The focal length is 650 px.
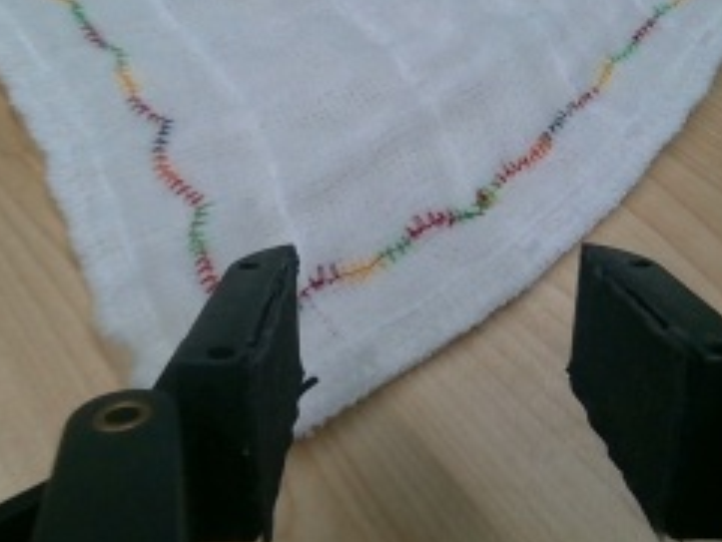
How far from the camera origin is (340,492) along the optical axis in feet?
0.440

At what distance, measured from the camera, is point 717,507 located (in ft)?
0.235

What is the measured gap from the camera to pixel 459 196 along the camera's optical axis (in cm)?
17.0

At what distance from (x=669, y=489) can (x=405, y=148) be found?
0.397 ft

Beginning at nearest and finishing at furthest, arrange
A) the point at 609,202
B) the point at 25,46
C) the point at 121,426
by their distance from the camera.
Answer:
the point at 121,426 → the point at 609,202 → the point at 25,46

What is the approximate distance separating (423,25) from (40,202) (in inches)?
4.74

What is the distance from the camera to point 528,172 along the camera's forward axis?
17.4cm

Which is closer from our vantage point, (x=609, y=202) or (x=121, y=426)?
(x=121, y=426)

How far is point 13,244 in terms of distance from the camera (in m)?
0.160

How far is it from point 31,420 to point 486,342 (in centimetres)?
10.0

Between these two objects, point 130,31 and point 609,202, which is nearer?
point 609,202

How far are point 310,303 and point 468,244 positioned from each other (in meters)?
0.042

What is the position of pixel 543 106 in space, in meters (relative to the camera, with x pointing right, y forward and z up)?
(0.053, 0.186, 0.048)

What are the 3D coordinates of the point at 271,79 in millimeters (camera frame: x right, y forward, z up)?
(-26, 188, 56)

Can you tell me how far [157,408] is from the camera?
6.8 centimetres

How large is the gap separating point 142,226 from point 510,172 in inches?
3.80

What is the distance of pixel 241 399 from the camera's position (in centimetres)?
7.1

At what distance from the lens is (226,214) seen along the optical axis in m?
0.165

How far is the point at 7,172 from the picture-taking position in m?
0.170

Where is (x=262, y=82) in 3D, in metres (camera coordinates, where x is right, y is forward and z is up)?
(-0.028, 0.187, 0.054)

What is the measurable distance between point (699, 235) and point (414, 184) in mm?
75

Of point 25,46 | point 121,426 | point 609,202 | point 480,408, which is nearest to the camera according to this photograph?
point 121,426

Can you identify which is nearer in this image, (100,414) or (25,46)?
(100,414)
